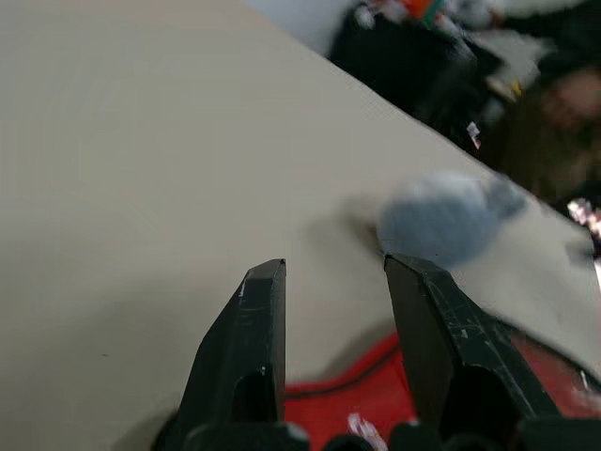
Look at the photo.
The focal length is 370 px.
Operator: Find the depth of the surface at (331, 216).
Robot: 281 mm.
Operator: Determine the distance from the surface at (478, 194) to the surface at (384, 231).
Robot: 67 mm.
Operator: Tell me how far into the scene the surface at (514, 331) sits, measured from the camera.
Robot: 270 mm.
Operator: The surface at (384, 231) closer than 200 mm to the lens?
Robot: No.
Operator: In terms of depth, which comes first from the camera: the surface at (478, 194) or the surface at (460, 311)?
Robot: The surface at (460, 311).
